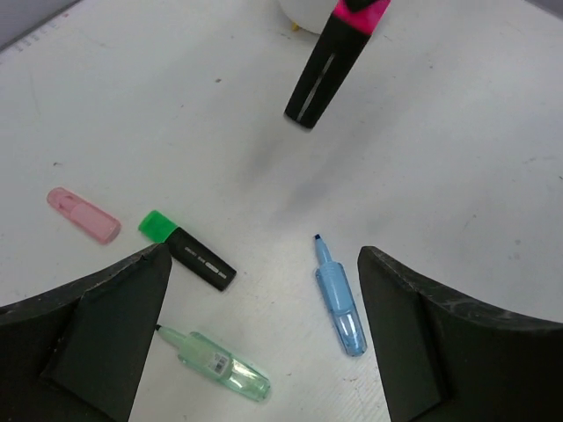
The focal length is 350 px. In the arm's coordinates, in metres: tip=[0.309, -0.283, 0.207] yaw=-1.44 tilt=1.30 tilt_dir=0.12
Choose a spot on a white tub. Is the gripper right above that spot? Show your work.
White tub: at (299, 13)
Going straight down, the gripper lands at: (264, 314)
Offset right in the picture ~ 0.037 m
Offset up in the picture ~ 0.342 m
Picture right, in the arm's axes = (cos(yaw), sin(yaw)) = (cos(-1.44), sin(-1.44)) = (0.130, -0.991)
Picture up, in the arm's axes = (-sin(yaw), cos(yaw)) = (0.991, 0.130)
Move = offset right * picture right + offset up * picture up = 0.037 * (0.130, -0.991) + 0.342 * (0.991, 0.130) = (0.344, 0.008) m
Goal = tip + move = (0.309, -0.283) + (0.344, 0.008) = (0.653, -0.275) m
Distance to move = sqrt(0.344**2 + 0.008**2) = 0.344 m
Lined up (within 0.02 m)? 0.344 >= 0.02, so no
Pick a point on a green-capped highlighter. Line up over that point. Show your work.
Green-capped highlighter: at (186, 251)
Going straight down, the gripper lands at: (264, 314)
Offset right in the picture ~ -0.074 m
Offset up in the picture ~ 0.056 m
Picture right, in the arm's axes = (cos(yaw), sin(yaw)) = (cos(-1.44), sin(-1.44)) = (0.130, -0.991)
Picture up, in the arm's axes = (-sin(yaw), cos(yaw)) = (0.991, 0.130)
Move = offset right * picture right + offset up * picture up = -0.074 * (0.130, -0.991) + 0.056 * (0.991, 0.130) = (0.046, 0.081) m
Goal = tip + move = (0.309, -0.283) + (0.046, 0.081) = (0.355, -0.202) m
Distance to move = sqrt(0.046**2 + 0.081**2) = 0.093 m
Lined up before moving (within 0.02 m)? 0.093 >= 0.02, so no
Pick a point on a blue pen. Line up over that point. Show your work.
Blue pen: at (339, 294)
Going straight down, the gripper lands at: (264, 314)
Offset right in the picture ~ 0.069 m
Offset up in the picture ~ 0.016 m
Picture right, in the arm's axes = (cos(yaw), sin(yaw)) = (cos(-1.44), sin(-1.44)) = (0.130, -0.991)
Picture up, in the arm's axes = (-sin(yaw), cos(yaw)) = (0.991, 0.130)
Move = offset right * picture right + offset up * picture up = 0.069 * (0.130, -0.991) + 0.016 * (0.991, 0.130) = (0.025, -0.066) m
Goal = tip + move = (0.309, -0.283) + (0.025, -0.066) = (0.334, -0.349) m
Distance to move = sqrt(0.025**2 + (-0.066)**2) = 0.071 m
Lined up before moving (within 0.02 m)? 0.071 >= 0.02, so no
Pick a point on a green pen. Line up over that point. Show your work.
Green pen: at (215, 365)
Going straight down, the gripper lands at: (264, 314)
Offset right in the picture ~ -0.041 m
Offset up in the picture ~ -0.044 m
Picture right, in the arm's axes = (cos(yaw), sin(yaw)) = (cos(-1.44), sin(-1.44)) = (0.130, -0.991)
Picture up, in the arm's axes = (-sin(yaw), cos(yaw)) = (0.991, 0.130)
Move = offset right * picture right + offset up * picture up = -0.041 * (0.130, -0.991) + (-0.044) * (0.991, 0.130) = (-0.049, 0.035) m
Goal = tip + move = (0.309, -0.283) + (-0.049, 0.035) = (0.260, -0.248) m
Distance to move = sqrt((-0.049)**2 + 0.035**2) = 0.060 m
Lined up before moving (within 0.02 m)? 0.060 >= 0.02, so no
